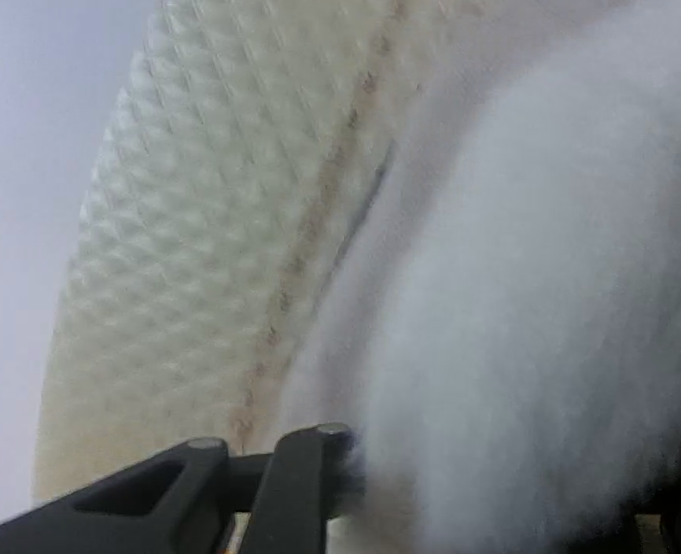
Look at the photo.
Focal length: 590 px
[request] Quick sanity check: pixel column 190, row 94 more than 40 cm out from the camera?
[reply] yes
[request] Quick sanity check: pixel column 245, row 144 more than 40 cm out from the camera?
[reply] yes
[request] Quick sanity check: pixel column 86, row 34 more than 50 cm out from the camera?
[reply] yes
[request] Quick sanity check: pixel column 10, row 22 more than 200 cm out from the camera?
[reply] no
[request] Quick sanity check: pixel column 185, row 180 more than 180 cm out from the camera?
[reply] no
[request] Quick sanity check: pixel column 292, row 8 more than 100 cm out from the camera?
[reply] no
